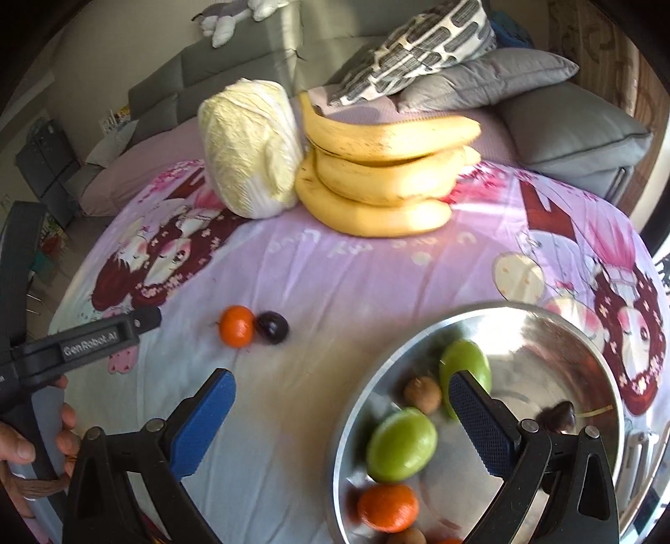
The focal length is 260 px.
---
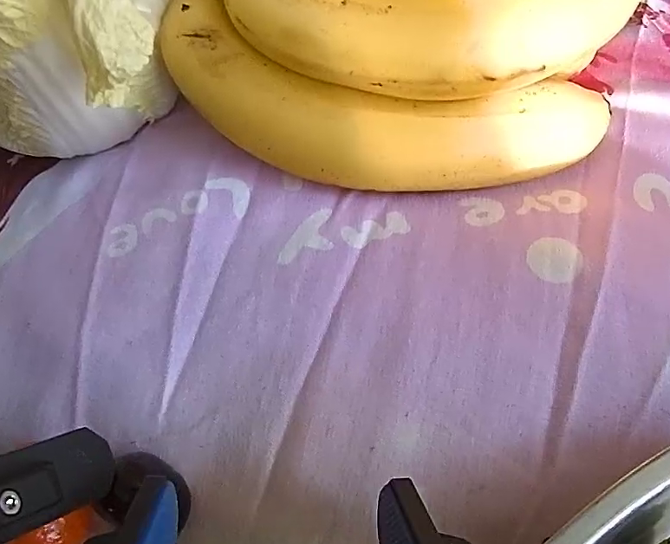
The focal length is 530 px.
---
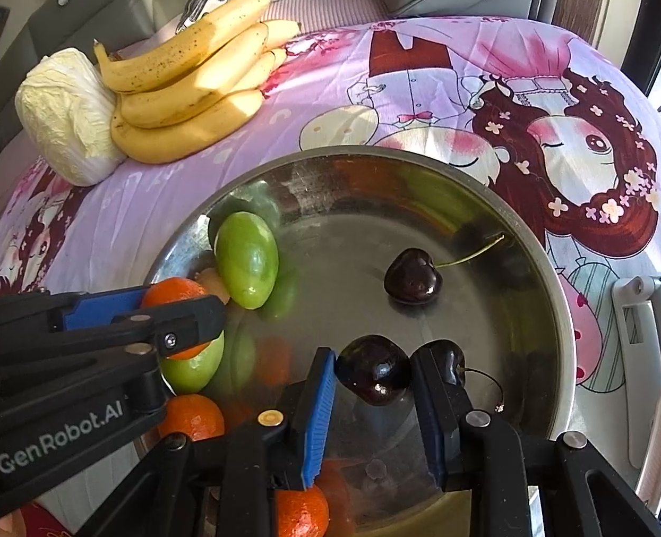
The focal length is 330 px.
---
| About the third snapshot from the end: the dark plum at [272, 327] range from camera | 200 mm |
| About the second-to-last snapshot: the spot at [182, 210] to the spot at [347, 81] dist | 76 mm |
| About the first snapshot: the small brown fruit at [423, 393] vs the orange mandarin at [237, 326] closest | the small brown fruit |
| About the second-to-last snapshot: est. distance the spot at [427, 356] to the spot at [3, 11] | 166 mm |
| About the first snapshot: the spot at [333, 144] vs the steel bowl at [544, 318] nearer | the steel bowl at [544, 318] |
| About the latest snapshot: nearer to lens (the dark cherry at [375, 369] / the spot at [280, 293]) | the dark cherry at [375, 369] |
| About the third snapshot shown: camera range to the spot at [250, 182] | 195 mm |
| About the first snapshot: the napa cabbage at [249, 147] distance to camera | 195 mm |
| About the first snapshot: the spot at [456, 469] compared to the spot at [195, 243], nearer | the spot at [456, 469] |
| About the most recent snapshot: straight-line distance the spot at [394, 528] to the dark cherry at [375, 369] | 89 mm |
